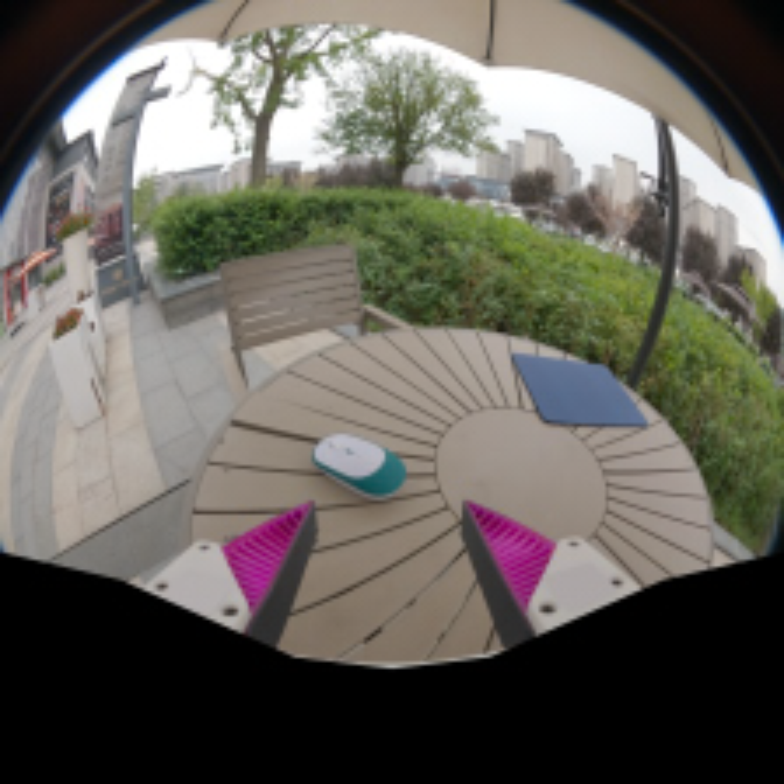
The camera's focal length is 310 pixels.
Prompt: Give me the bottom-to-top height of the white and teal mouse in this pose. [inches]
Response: 1.3 in

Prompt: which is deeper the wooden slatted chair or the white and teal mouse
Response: The wooden slatted chair

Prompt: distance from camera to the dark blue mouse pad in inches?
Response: 18.7 in

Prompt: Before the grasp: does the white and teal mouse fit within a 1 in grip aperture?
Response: Nope

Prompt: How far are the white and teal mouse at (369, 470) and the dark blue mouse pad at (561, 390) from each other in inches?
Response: 14.8 in

